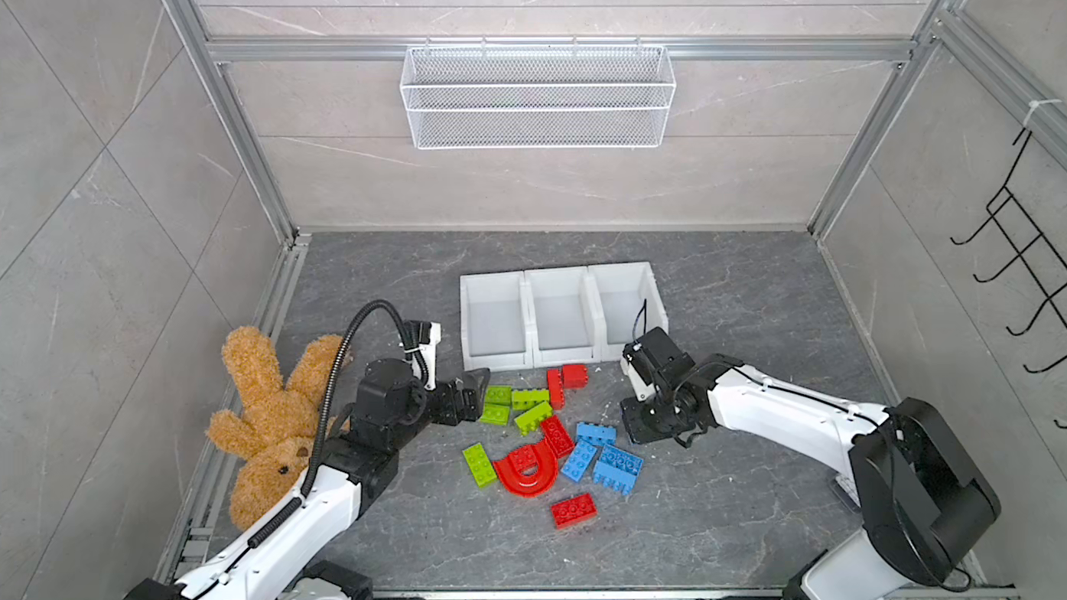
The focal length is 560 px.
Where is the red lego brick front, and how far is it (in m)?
(579, 507), 0.835 m
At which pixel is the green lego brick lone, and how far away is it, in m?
(479, 466), 0.876 m
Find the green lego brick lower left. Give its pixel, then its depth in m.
(496, 415), 0.945 m
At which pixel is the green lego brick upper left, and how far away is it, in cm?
(502, 394), 97.5 cm
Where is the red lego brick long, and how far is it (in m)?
(555, 385), 0.965 m
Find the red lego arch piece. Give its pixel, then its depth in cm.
(528, 473), 88.7 cm
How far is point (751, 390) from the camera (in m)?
0.599
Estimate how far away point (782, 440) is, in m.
0.571
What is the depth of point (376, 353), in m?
1.031
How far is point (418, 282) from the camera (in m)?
1.141
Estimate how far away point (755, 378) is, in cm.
61.6
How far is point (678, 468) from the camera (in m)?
0.896
